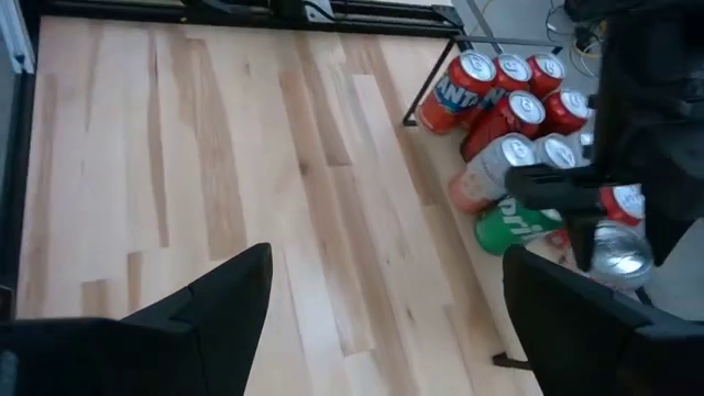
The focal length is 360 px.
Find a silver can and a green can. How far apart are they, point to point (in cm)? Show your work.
Silver can: pixel (556, 154), depth ≈ 44.9 cm
Green can: pixel (512, 224), depth ≈ 43.8 cm
Gap across the image ≈ 10.8 cm
Depth gap = 44.9 − 43.8 = 1.1 cm
Straight-line distance = √(gap across the image² + depth gap²) = √(10.8² + 1.1²) = 10.9 cm
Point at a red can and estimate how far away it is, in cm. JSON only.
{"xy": [546, 65], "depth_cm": 52.1}
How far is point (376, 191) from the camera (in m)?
0.54
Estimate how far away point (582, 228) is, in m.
0.29
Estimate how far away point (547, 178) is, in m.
0.27
